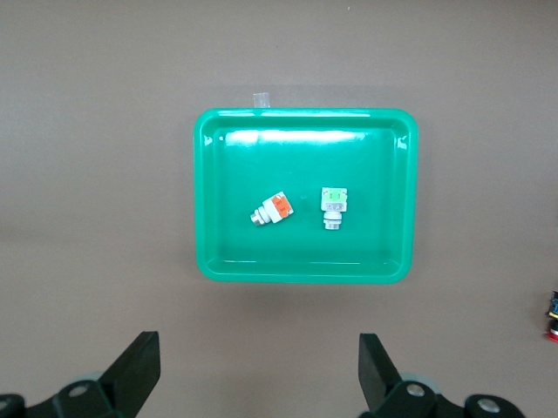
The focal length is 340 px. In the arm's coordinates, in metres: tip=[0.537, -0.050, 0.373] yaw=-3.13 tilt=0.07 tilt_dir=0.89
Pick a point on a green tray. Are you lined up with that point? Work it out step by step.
Green tray: pixel (255, 154)
Spot straight below the gripper: (285, 218)
Gap right in the image ≈ -0.047 m
Gap up in the image ≈ 0.102 m
Image right, in the arm's axes = (cos(yaw), sin(yaw)) = (cos(-3.13), sin(-3.13)) = (-1.000, -0.012)
Image up, in the arm's axes = (-sin(yaw), cos(yaw)) = (0.012, -1.000)
Move = gap right * image right + gap up * image up = -0.047 * (-1.000, -0.012) + 0.102 * (0.012, -1.000) = (0.048, -0.101) m
Goal = tip + move = (0.537, -0.050) + (0.048, -0.101) = (0.585, -0.151) m
Length of the move = sqrt(0.048^2 + (-0.101)^2) = 0.112 m
Lined up (within 0.02 m)? 0.112 >= 0.02, so no
